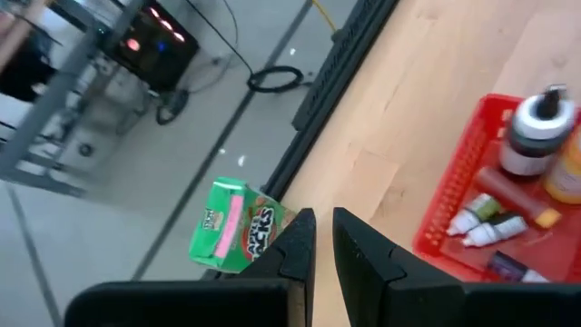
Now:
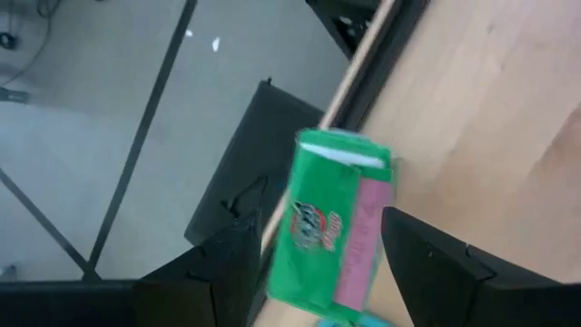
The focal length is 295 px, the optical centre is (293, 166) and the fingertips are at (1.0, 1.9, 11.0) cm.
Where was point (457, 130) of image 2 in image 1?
[330, 197]
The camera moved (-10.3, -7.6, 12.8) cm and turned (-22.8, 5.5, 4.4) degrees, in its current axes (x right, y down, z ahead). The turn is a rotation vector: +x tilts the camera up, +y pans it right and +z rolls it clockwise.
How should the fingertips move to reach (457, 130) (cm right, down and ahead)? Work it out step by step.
In image 1: (330, 197)
Lens distortion: small
Corrected for the turn = (330, 197) rotated by (22.8, -5.5, -4.4) degrees = (300, 75)
Parallax in x = 300 − 457 = -157 px
Pixels from centre = 300 − 293 = 7 px
Depth = (focal length × move right − pixels from centre × move ahead) / parallax = (295 × (-10.3) − 7 × 12.8) / (-157) = (-3038.5 − 89.6) / (-157) = -3128.1 / (-157) = 19.9 cm
Right of the camera ≈ 11.2 cm
Down from the camera ≈ -2.5 cm
Offset = (right, down, depth) − fingertips = (11.2, -2.5, 19.9) − (1.0, 1.9, 11.0) = (10.2, -4.4, 8.9) cm
Between the fingers? no
